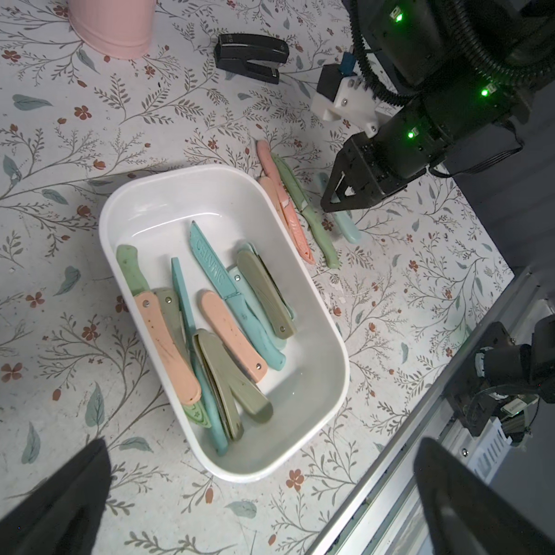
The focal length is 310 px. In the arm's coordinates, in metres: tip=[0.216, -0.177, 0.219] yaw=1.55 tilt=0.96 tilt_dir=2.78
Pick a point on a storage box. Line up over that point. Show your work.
Storage box: at (172, 206)
Spot straight below the gripper: (157, 433)
Error right in the picture: about -0.013 m (as if seen from straight overhead; perspective puts the point's pixel right of the landing spot)
Error up in the picture: about 0.200 m
Picture right, in the arm's axes = (cos(yaw), sin(yaw)) = (cos(1.55), sin(1.55)) = (0.021, 1.000)
Picture up, in the arm's axes = (-sin(yaw), cos(yaw)) = (-1.000, 0.021)
Move = error right * picture right + error up * picture up = -0.013 * (0.021, 1.000) + 0.200 * (-1.000, 0.021) = (-0.200, -0.009) m
New position = tip + move = (0.216, -0.177) + (-0.200, -0.009) = (0.016, -0.186) m
Distance to move = sqrt((-0.200)^2 + (-0.009)^2) = 0.200 m
Lined up before the move (within 0.02 m)? 0.200 >= 0.02, so no
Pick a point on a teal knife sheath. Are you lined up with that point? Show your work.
Teal knife sheath: at (211, 262)
Spot straight below the gripper: (157, 433)
Error right in the picture: about 0.036 m
Error up in the picture: about 0.155 m
Picture right, in the arm's axes = (cos(yaw), sin(yaw)) = (cos(1.55), sin(1.55)) = (0.021, 1.000)
Picture up, in the arm's axes = (-sin(yaw), cos(yaw)) = (-1.000, 0.021)
Move = error right * picture right + error up * picture up = 0.036 * (0.021, 1.000) + 0.155 * (-1.000, 0.021) = (-0.154, 0.039) m
New position = tip + move = (0.216, -0.177) + (-0.154, 0.039) = (0.062, -0.138) m
Distance to move = sqrt((-0.154)^2 + 0.039^2) = 0.159 m
Lined up (within 0.02 m)? 0.159 >= 0.02, so no
